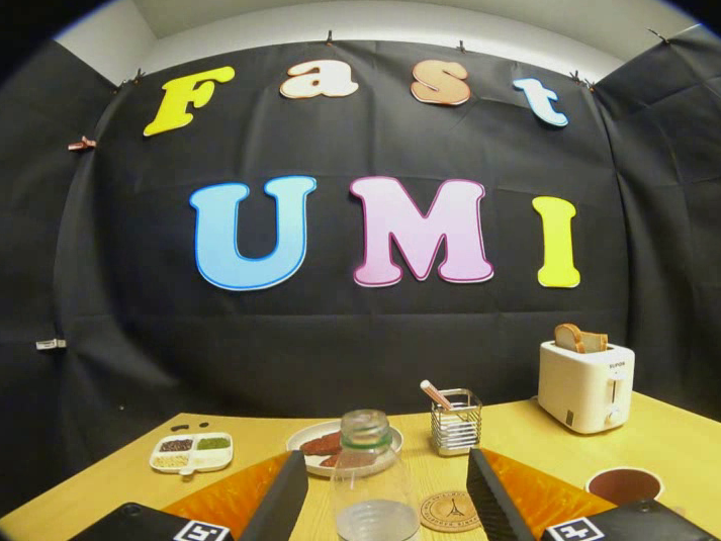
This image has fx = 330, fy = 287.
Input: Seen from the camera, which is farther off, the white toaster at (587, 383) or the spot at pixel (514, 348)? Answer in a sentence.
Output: That's the spot at pixel (514, 348).
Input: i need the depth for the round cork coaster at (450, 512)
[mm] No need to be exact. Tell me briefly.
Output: Close to 269 mm.
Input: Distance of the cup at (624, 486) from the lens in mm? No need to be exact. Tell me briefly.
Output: Estimated at 166 mm.
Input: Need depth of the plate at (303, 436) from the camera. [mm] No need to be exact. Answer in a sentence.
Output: That's 517 mm.
